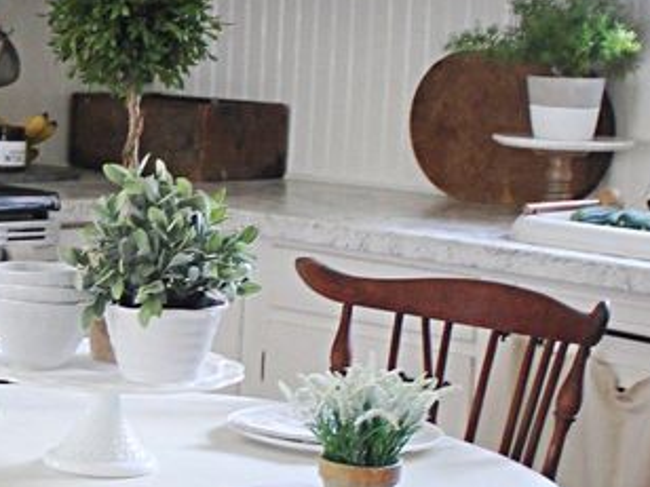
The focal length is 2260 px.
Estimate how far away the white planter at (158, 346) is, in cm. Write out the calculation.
Endpoints: (103, 317), (224, 317)
Actual size ≈ 14.5 cm
Apparent size = 224 − 103 = 121 px
Depth = focal length × actual size / apparent size = 2260 × 14.5 / 121 = 270.8 cm
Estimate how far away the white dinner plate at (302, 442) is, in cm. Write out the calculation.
Endpoints: (226, 422), (434, 445)
Actual size ≈ 26.2 cm
Apparent size = √((434 − 226)² + (445 − 422)²) = 209 px
Depth = focal length × actual size / apparent size = 2260 × 26.2 / 209 = 283.3 cm
